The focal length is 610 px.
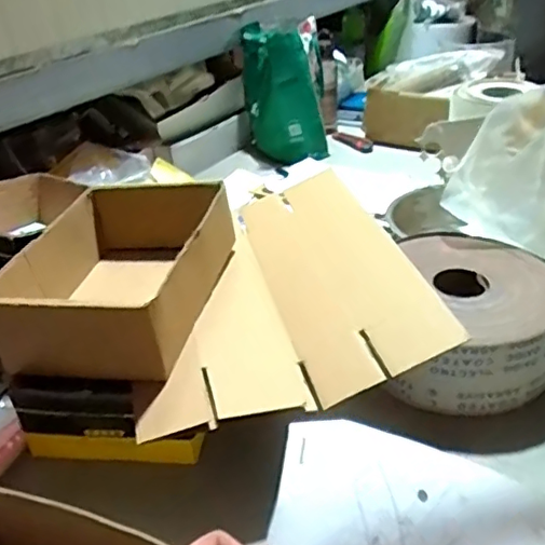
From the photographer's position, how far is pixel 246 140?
1.515 m

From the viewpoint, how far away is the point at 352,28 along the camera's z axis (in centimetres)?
208.5

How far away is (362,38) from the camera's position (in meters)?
2.128

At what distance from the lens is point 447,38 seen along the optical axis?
5.695 ft

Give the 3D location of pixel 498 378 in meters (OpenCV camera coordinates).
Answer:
(0.266, 0.125, 0.718)

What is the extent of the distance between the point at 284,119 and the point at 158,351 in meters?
0.903

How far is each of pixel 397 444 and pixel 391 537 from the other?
8.3 centimetres

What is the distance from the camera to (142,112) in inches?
52.05

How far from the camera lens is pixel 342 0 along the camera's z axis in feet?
5.739

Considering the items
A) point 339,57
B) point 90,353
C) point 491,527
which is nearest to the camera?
point 491,527

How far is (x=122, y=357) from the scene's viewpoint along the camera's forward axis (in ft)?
2.162

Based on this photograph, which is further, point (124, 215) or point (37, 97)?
point (37, 97)

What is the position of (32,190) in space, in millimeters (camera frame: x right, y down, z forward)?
(-417, -143, 1065)

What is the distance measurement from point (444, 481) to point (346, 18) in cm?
187.5

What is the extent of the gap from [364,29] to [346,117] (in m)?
0.634

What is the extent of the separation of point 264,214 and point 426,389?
0.413 meters

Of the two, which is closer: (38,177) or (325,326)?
(325,326)

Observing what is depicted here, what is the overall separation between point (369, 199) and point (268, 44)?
0.417 metres

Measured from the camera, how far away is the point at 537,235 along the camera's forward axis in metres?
0.965

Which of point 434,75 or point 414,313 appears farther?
point 434,75

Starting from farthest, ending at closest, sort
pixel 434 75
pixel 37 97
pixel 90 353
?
pixel 434 75, pixel 37 97, pixel 90 353

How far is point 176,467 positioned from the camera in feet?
2.350

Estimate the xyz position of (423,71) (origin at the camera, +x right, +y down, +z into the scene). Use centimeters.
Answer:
(36.8, -48.9, 148.8)
